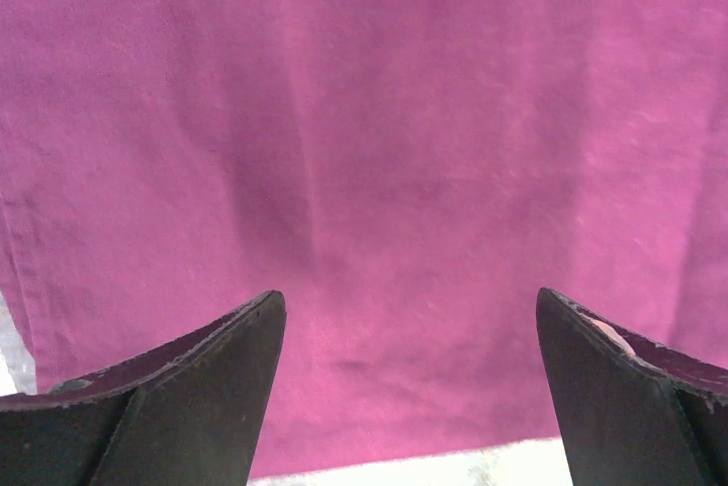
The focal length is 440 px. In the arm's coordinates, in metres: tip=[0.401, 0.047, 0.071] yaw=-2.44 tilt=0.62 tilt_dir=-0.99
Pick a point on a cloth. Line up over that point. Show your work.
Cloth: at (402, 161)
Where the gripper would land: (399, 255)
Error right in the picture ~ 0.002 m
Error up in the picture ~ 0.041 m
Picture right, in the arm's axes = (cos(yaw), sin(yaw)) = (cos(-2.44), sin(-2.44)) = (-0.764, -0.645)
Picture up, in the arm's axes = (-sin(yaw), cos(yaw)) = (0.645, -0.764)
Move = error right * picture right + error up * picture up = 0.002 * (-0.764, -0.645) + 0.041 * (0.645, -0.764) = (0.025, -0.033) m
New position = tip + move = (0.401, 0.047) + (0.025, -0.033) = (0.426, 0.014) m
Length of the move = sqrt(0.025**2 + (-0.033)**2) = 0.041 m
Already lined up (within 0.02 m)? 0.041 >= 0.02, so no
